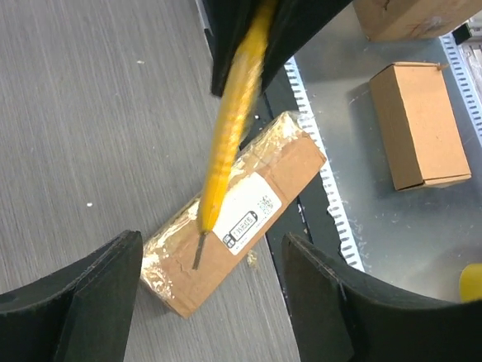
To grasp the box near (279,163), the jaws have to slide right.
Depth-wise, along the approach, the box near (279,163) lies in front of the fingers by 16.2 centimeters.
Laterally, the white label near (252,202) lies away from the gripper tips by 3.7 centimeters to the right.
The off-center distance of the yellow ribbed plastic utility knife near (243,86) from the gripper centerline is 1.3 centimeters to the right.
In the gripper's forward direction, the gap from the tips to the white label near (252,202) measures 12.1 centimeters.
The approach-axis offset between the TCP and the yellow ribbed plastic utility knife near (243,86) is 2.6 centimeters.
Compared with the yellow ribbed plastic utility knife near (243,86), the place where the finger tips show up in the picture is lower.
